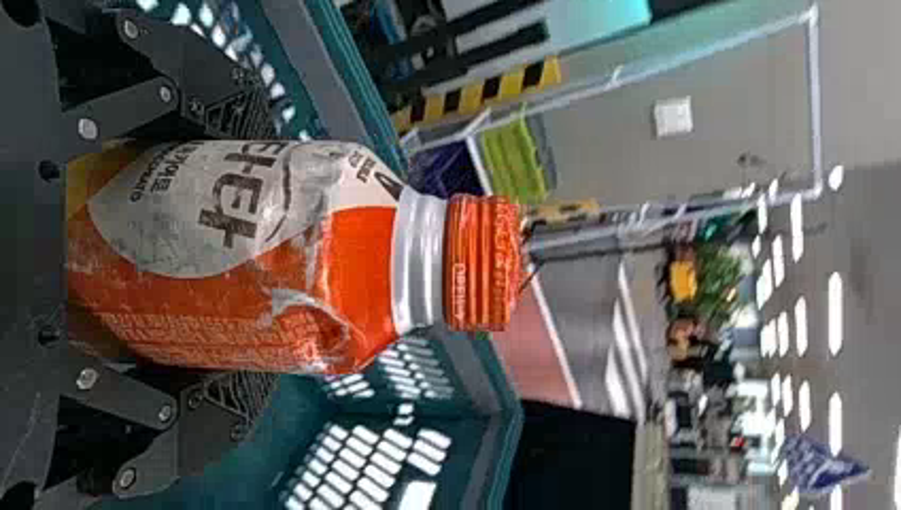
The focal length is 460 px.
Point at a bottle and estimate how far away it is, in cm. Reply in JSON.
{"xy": [264, 258], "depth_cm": 10.9}
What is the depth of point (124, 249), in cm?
11.9
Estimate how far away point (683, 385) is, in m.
4.733
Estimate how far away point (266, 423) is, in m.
0.477
